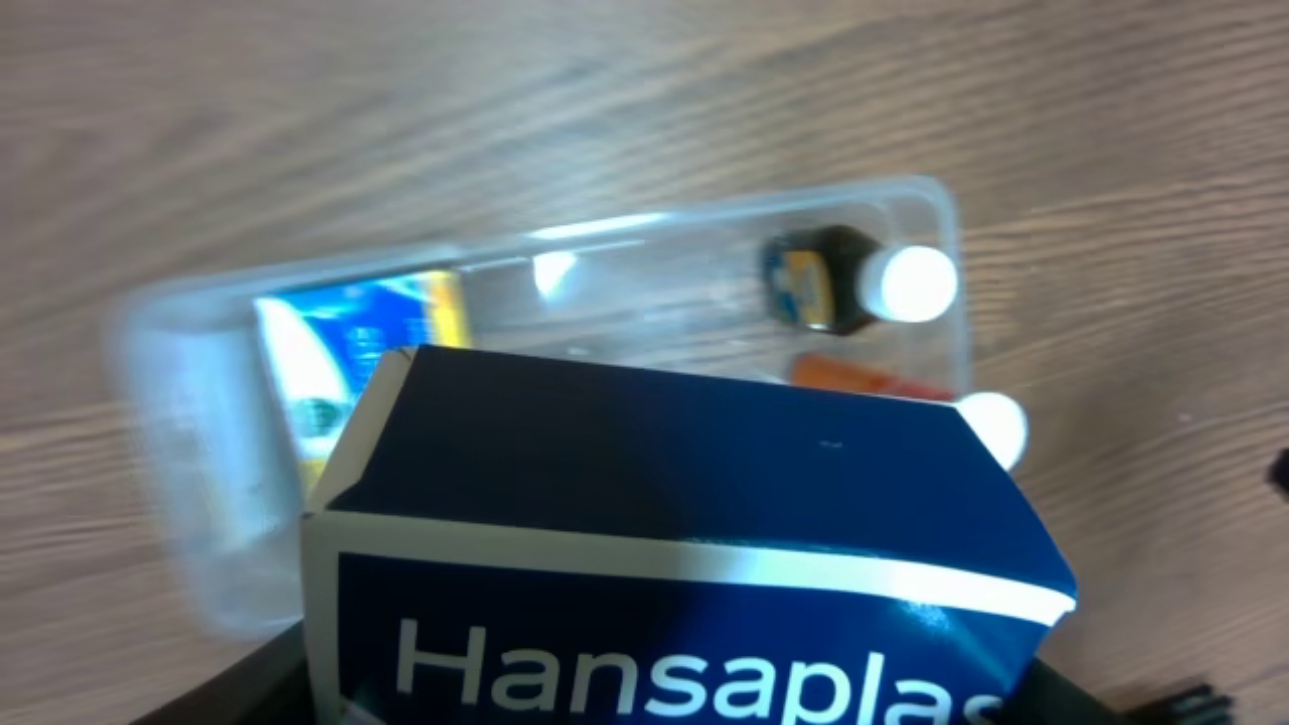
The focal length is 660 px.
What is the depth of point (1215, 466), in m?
0.456
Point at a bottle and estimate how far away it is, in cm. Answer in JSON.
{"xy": [848, 282], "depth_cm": 28.5}
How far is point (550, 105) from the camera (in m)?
0.328
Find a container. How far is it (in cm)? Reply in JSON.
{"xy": [625, 291], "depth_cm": 34.9}
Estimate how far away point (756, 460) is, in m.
0.070
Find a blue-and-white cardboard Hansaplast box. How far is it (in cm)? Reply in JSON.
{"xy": [619, 544], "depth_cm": 5.6}
